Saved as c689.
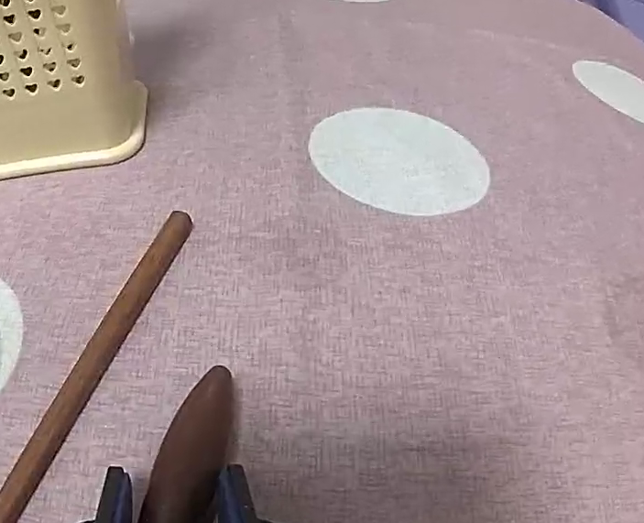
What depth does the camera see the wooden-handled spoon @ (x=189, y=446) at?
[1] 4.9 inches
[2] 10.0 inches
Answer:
[1] 4.9 inches
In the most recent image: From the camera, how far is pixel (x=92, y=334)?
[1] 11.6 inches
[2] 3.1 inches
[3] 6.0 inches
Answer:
[3] 6.0 inches
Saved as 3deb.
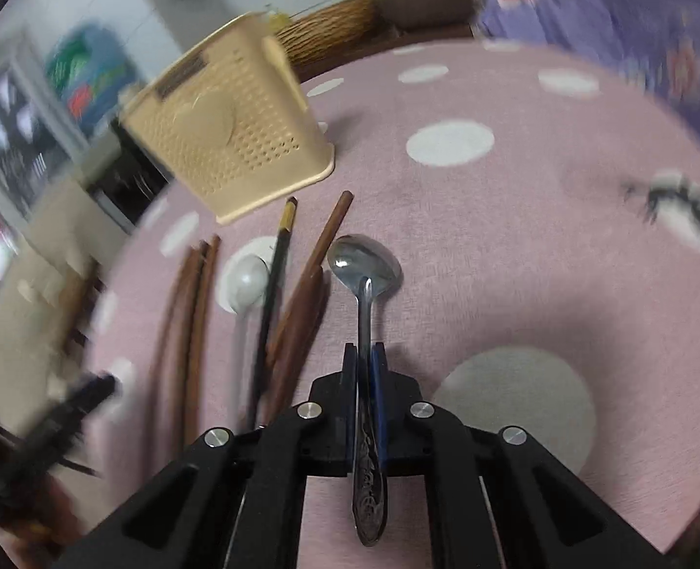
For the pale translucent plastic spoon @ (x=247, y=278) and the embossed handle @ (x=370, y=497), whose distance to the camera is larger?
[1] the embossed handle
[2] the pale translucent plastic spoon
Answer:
[2] the pale translucent plastic spoon
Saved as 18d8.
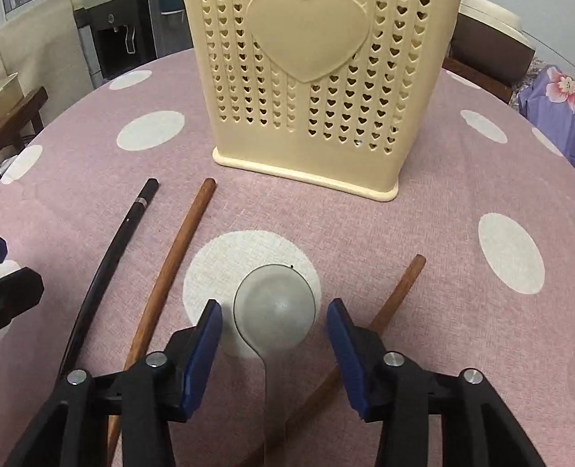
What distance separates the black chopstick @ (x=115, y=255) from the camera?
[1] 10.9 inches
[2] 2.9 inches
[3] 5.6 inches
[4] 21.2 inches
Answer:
[3] 5.6 inches
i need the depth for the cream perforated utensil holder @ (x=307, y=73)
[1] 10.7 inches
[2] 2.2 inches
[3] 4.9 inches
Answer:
[3] 4.9 inches
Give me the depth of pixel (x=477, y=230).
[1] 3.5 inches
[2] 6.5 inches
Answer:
[2] 6.5 inches
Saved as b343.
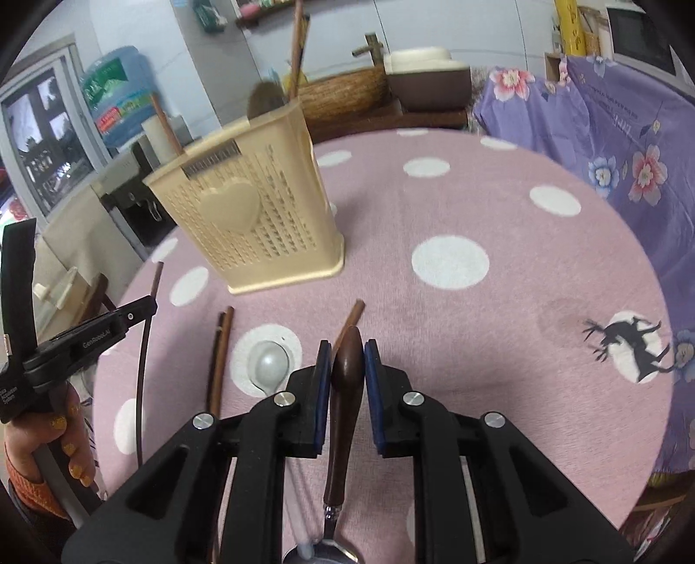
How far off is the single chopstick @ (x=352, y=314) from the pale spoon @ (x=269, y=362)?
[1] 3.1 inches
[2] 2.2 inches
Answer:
[1] 3.1 inches
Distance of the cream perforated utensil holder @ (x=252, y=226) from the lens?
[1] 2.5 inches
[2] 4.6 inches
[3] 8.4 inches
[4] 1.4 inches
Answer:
[3] 8.4 inches
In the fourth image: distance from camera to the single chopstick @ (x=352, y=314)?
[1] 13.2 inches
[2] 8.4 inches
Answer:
[2] 8.4 inches
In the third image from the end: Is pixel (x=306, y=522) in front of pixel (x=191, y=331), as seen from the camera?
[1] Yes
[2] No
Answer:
[1] Yes
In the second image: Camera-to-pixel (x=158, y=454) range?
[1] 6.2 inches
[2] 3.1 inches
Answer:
[1] 6.2 inches
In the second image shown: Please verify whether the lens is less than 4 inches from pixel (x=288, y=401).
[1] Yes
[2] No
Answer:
[2] No
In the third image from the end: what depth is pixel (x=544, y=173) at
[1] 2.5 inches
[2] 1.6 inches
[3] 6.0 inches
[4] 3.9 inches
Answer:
[3] 6.0 inches
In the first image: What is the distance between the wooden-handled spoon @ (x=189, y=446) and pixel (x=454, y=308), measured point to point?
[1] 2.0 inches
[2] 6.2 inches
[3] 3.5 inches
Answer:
[3] 3.5 inches
